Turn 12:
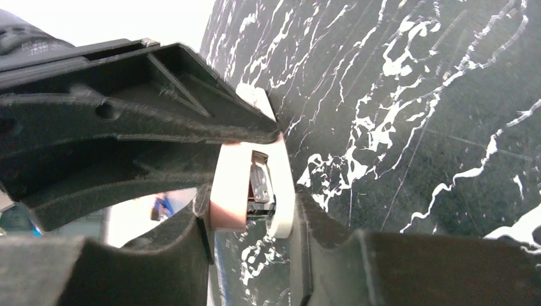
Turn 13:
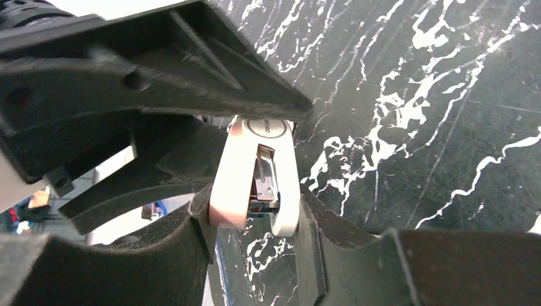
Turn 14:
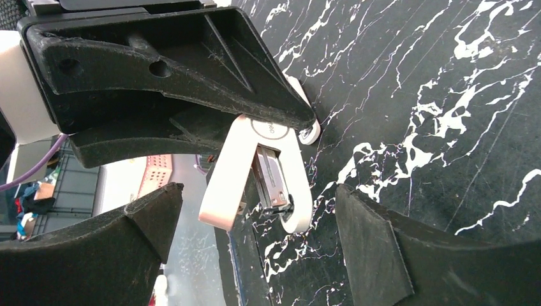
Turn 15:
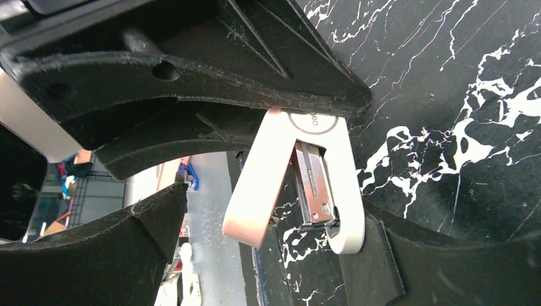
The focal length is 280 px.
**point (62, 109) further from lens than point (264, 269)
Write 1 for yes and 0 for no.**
0

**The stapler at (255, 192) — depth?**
10.1 centimeters

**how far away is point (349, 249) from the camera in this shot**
10.0 centimeters

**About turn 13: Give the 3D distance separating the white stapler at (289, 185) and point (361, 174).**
12.3 centimeters

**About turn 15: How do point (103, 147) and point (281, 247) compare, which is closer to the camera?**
point (103, 147)

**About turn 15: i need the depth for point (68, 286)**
6.1 centimeters

